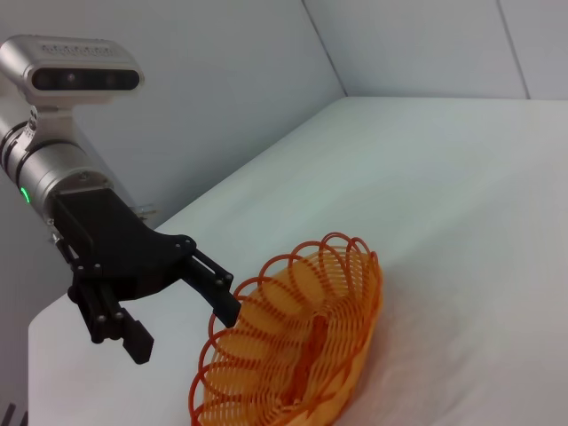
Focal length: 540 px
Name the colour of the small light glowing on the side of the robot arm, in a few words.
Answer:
Green
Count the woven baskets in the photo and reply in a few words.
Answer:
One basket
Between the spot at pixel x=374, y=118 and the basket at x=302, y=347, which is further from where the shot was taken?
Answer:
spot at pixel x=374, y=118
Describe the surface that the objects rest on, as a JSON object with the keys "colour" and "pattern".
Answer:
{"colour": "white", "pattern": "plain"}
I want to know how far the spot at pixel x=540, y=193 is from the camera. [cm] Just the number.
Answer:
42.2
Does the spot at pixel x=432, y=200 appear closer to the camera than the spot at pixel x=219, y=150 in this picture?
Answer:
yep
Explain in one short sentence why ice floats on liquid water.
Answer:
Ice floats because it is less dense than liquid water.
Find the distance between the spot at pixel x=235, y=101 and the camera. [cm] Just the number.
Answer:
84.2
